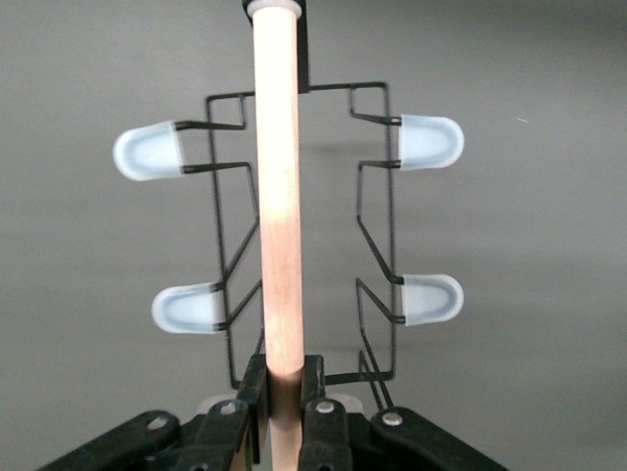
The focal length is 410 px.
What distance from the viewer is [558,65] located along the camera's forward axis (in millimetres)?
458

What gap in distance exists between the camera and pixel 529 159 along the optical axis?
18.82 inches

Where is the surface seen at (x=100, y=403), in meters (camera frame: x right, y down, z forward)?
(-0.280, 0.221, 0.522)

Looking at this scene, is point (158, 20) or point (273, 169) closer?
point (273, 169)

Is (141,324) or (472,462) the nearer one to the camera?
(472,462)

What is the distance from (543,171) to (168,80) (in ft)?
1.464

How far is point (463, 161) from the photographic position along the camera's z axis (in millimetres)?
476

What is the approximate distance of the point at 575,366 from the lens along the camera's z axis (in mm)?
534

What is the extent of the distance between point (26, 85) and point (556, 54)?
59.1cm

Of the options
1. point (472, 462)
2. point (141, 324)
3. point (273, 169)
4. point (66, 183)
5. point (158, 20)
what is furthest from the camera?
point (141, 324)

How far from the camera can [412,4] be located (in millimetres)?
441

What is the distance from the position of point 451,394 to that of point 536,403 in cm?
12.2

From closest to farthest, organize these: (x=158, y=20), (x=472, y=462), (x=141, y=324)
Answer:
(x=472, y=462) → (x=158, y=20) → (x=141, y=324)

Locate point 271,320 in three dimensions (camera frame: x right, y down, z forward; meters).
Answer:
(-0.015, 0.030, 0.143)

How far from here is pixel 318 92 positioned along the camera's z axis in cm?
45.6

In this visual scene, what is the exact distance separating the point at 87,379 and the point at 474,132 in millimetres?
571

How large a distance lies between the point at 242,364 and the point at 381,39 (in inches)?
16.67

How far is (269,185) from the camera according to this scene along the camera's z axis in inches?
5.40

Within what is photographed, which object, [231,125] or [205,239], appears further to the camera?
[205,239]

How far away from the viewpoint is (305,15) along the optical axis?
142 millimetres

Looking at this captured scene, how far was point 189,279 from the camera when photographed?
1.618 feet

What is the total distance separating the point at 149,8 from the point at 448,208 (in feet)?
1.314

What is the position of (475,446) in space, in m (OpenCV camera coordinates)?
(0.225, 0.294, 0.554)
